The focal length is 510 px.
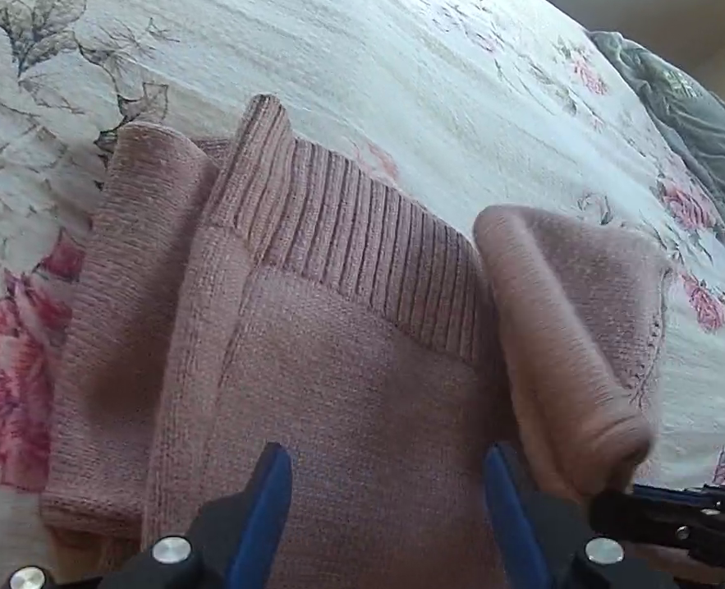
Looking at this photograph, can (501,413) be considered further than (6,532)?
Yes

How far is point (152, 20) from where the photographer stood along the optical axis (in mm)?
247

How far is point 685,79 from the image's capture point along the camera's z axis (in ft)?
2.864

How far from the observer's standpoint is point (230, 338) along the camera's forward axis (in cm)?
17.2

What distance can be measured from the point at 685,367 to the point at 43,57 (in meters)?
0.544

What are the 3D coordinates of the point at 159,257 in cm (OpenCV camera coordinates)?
(-7.2, -1.4, 16.9)

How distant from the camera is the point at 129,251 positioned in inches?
6.51

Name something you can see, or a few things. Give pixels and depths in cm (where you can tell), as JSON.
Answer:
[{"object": "small pink knit sweater", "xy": [320, 418], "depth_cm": 18.4}, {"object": "rolled sleeve", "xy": [565, 320]}, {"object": "floral bedspread", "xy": [0, 0]}]

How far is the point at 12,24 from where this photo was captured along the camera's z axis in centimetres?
18.9

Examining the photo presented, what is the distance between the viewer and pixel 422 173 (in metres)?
0.335

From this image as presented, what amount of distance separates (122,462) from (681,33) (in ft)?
7.416

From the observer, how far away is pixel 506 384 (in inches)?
9.34

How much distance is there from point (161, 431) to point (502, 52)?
59.4cm

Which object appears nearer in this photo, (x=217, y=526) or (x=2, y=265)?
(x=217, y=526)

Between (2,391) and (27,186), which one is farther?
(27,186)

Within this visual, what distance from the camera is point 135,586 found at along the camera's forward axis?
6.3 centimetres

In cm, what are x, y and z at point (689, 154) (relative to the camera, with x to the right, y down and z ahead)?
(64.5, -29.5, 82.7)
